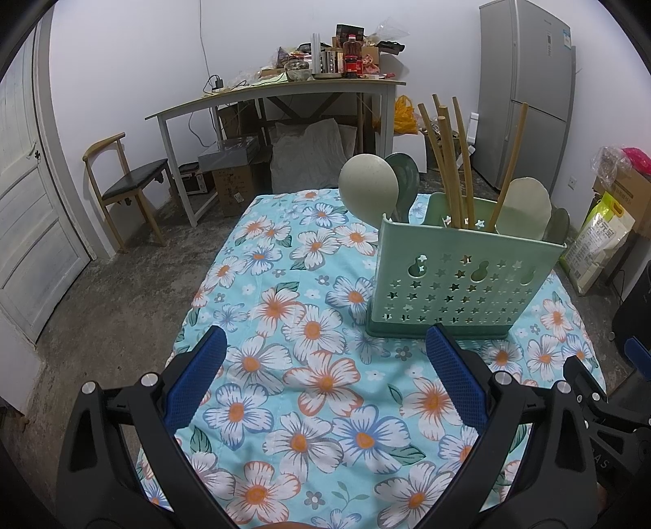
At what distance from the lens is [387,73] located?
1633mm

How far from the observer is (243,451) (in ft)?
0.529

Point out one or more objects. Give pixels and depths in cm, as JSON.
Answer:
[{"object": "floral tablecloth", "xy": [309, 334], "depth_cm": 24.2}, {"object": "chair", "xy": [130, 187], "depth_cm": 95.5}, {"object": "pale green utensil holder", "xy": [459, 281], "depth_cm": 19.5}, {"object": "cluttered desk", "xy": [285, 89], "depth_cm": 78.8}]

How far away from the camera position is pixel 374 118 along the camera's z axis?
165.3 centimetres

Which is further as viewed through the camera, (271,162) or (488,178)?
(488,178)

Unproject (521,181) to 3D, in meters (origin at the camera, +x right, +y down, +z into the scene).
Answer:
(0.185, -0.074, 0.177)

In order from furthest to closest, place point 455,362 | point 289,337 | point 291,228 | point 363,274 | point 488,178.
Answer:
point 488,178, point 291,228, point 363,274, point 289,337, point 455,362

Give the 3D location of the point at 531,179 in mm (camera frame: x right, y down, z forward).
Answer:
(195, -76, 170)

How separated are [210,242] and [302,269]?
1.084 m

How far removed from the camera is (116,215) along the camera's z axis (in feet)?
3.830

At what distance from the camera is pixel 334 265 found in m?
0.319

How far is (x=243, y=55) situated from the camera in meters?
1.609

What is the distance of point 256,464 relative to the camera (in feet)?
0.505

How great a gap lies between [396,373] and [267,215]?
0.342 m

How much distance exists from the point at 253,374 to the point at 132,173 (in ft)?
5.144

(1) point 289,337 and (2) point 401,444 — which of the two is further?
(1) point 289,337

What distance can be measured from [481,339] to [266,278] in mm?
275

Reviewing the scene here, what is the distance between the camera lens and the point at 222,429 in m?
0.174
